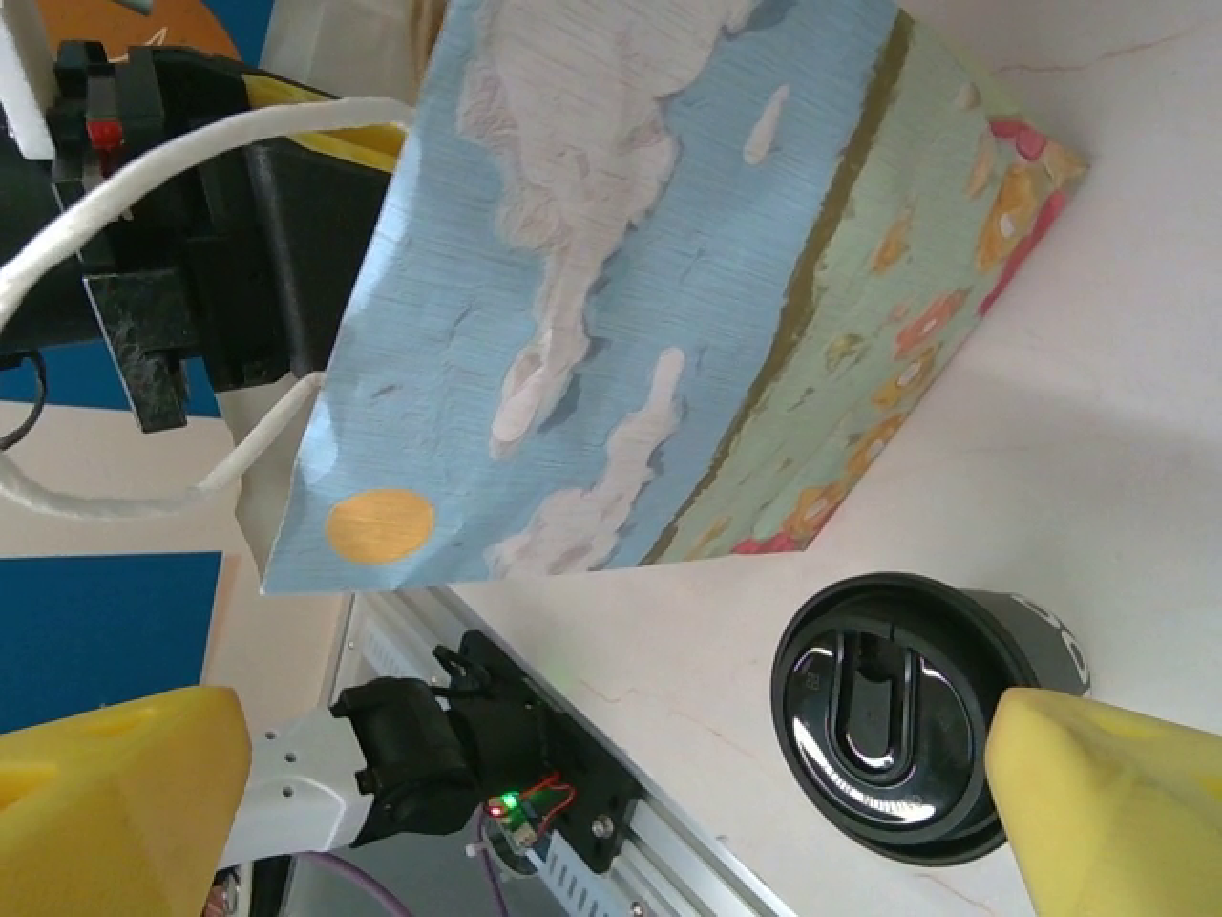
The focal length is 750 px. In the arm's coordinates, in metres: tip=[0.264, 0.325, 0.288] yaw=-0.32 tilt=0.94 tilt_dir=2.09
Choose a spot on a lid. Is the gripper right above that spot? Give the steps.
Lid: pixel (888, 682)
Where the gripper would land: (1126, 600)
Error right in the picture: about -0.038 m
Error up in the picture: about -0.020 m
Picture right, in the arm's axes = (cos(yaw), sin(yaw)) = (cos(-0.32), sin(-0.32)) = (0.949, -0.315)
Picture up, in the arm's axes = (-sin(yaw), cos(yaw)) = (0.315, 0.949)
Move = error right * picture right + error up * picture up = -0.038 * (0.949, -0.315) + (-0.020) * (0.315, 0.949) = (-0.042, -0.007) m
Goal = tip + move = (0.264, 0.325) + (-0.042, -0.007) = (0.222, 0.318) m
Length of the move = sqrt((-0.042)^2 + (-0.007)^2) = 0.043 m
Lined up (within 0.02 m)? 0.043 >= 0.02, so no
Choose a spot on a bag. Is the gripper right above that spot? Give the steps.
Bag: pixel (690, 243)
Where the gripper would land: (1126, 600)
Error right in the picture: about -0.057 m
Error up in the picture: about 0.102 m
Picture right, in the arm's axes = (cos(yaw), sin(yaw)) = (cos(-0.32), sin(-0.32)) = (0.949, -0.315)
Picture up, in the arm's axes = (-sin(yaw), cos(yaw)) = (0.315, 0.949)
Move = error right * picture right + error up * picture up = -0.057 * (0.949, -0.315) + 0.102 * (0.315, 0.949) = (-0.022, 0.115) m
Goal = tip + move = (0.264, 0.325) + (-0.022, 0.115) = (0.242, 0.440) m
Length of the move = sqrt((-0.022)^2 + 0.115^2) = 0.117 m
Lined up (within 0.02 m)? 0.117 >= 0.02, so no
